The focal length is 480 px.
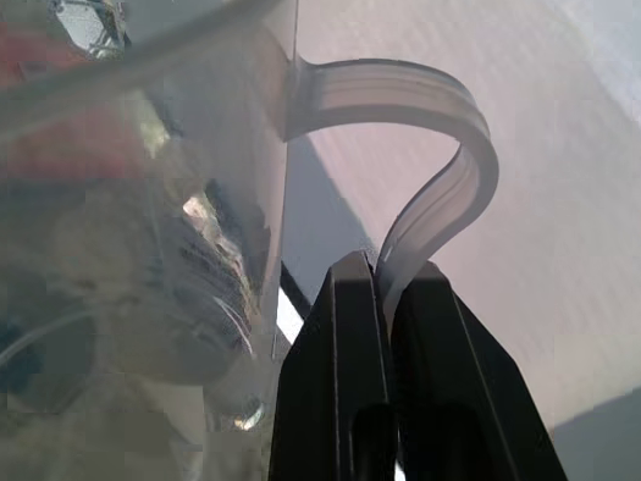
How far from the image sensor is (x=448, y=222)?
0.249ft

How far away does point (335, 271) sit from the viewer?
2.99 inches

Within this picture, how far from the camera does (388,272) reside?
0.08m

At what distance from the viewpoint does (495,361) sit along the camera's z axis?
6.8 cm
